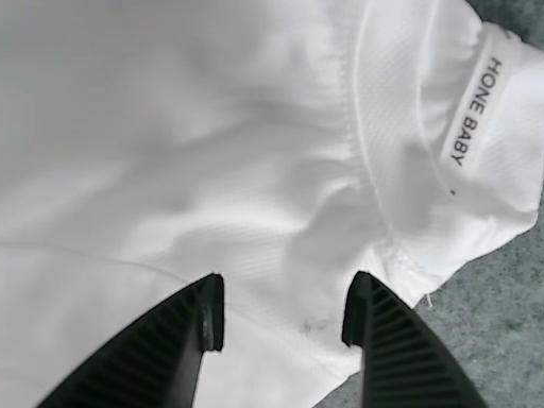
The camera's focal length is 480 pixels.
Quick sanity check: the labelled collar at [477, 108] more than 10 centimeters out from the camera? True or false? True
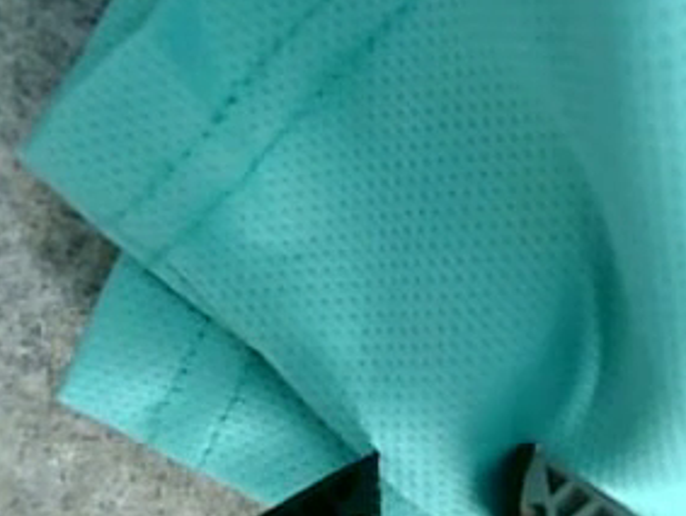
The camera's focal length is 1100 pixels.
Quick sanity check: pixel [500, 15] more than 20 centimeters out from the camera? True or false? False
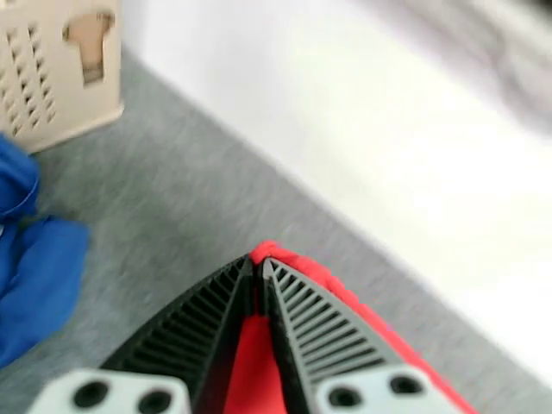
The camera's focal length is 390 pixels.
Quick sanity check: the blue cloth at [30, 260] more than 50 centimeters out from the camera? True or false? False
